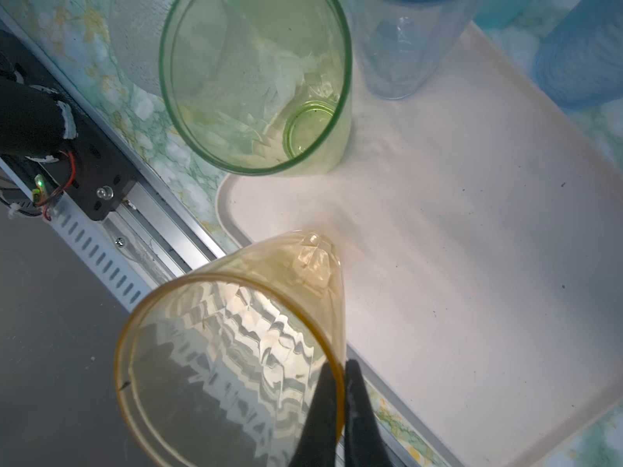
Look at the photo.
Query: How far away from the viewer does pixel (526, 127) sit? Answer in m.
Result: Maybe 0.204 metres.
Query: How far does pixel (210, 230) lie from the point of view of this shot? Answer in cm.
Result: Its depth is about 28.4 centimetres.
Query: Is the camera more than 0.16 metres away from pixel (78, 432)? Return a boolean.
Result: True
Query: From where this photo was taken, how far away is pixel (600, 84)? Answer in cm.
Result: 14.9 centimetres.
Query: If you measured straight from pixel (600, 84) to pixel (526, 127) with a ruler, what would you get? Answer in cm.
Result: Approximately 5.6 centimetres.
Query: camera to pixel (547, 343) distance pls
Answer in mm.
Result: The depth is 221 millimetres.
